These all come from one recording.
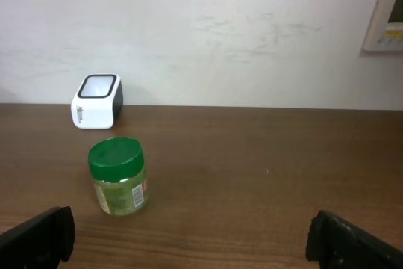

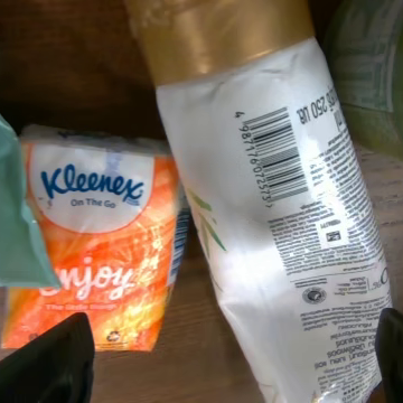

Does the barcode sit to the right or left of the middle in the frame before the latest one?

Left

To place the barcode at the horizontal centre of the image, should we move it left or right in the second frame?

Left

